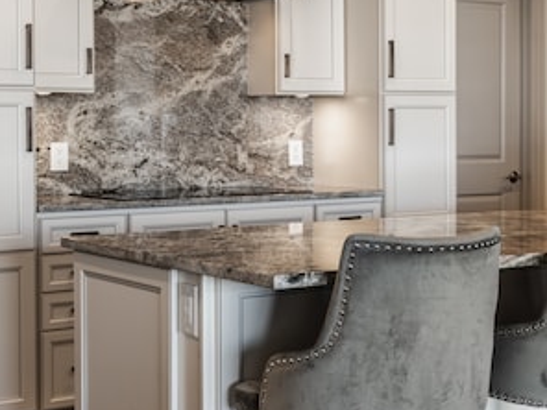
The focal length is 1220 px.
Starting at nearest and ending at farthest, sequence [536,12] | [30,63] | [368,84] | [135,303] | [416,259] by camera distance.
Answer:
[416,259]
[135,303]
[30,63]
[368,84]
[536,12]

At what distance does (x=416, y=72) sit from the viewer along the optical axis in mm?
5541

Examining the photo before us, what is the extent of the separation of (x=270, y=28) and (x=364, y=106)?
56 cm

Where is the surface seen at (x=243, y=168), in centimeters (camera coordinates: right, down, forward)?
(-14, -17, 579)

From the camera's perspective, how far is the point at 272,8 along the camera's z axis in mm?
5537

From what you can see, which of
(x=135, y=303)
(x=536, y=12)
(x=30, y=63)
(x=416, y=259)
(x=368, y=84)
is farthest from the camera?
(x=536, y=12)

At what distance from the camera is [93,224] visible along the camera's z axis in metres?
4.82

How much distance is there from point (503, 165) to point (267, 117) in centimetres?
167

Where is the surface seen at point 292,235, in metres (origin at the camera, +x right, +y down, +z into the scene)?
(0.05, 0.08, 3.38)

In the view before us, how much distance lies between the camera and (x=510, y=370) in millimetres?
2822

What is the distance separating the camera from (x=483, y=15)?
6.68 metres

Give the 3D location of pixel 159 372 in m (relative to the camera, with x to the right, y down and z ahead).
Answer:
(-0.27, 0.40, 2.99)

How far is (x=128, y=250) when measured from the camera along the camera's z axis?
121 inches

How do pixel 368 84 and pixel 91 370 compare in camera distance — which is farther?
pixel 368 84

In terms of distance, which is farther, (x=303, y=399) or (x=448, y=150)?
(x=448, y=150)

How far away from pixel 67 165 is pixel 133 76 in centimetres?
50

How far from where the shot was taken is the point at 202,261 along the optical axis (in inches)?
111

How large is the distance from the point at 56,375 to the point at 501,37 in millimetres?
3286

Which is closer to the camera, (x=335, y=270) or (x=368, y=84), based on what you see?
(x=335, y=270)

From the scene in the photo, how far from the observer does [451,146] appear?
5.68m

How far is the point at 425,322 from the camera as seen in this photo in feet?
8.21

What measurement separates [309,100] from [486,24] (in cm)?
136

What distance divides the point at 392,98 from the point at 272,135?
68 centimetres
